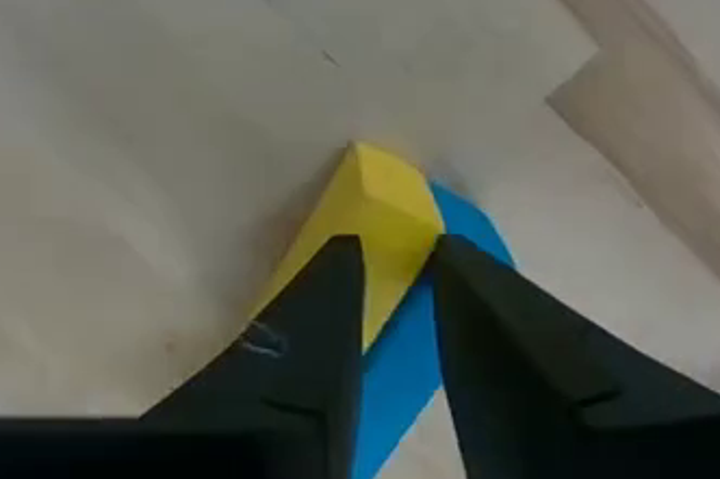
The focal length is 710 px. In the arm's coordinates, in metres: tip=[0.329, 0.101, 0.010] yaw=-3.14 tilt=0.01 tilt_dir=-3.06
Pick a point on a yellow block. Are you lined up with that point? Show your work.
Yellow block: at (378, 206)
Spot straight below the gripper: (411, 260)
Error right in the image ≈ -0.005 m
Error up in the image ≈ 0.008 m
Image right, in the arm's axes = (cos(yaw), sin(yaw)) = (cos(-3.14), sin(-3.14)) = (-1.000, -0.002)
Image up, in the arm's axes = (-sin(yaw), cos(yaw)) = (0.002, -1.000)
Move = error right · image right + error up · image up = -0.005 · (-1.000, -0.002) + 0.008 · (0.002, -1.000) = (0.005, -0.008) m
Target = tip + move = (0.329, 0.101) + (0.005, -0.008) = (0.334, 0.093) m
Distance to move = √(0.005² + (-0.008)²) = 0.009 m
Lined up (within 0.02 m)? 0.009 < 0.02, so yes
